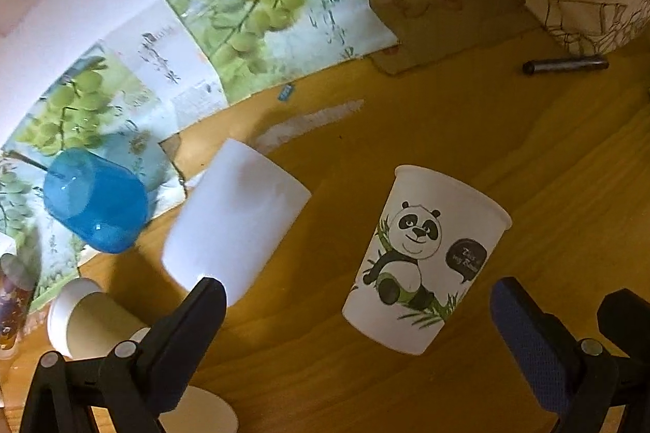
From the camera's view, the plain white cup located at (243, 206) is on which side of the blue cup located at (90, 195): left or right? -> right
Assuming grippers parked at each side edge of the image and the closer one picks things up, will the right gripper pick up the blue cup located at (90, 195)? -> no
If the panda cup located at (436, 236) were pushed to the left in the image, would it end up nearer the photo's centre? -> yes
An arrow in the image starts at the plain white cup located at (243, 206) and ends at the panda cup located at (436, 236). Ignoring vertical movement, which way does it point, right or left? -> right
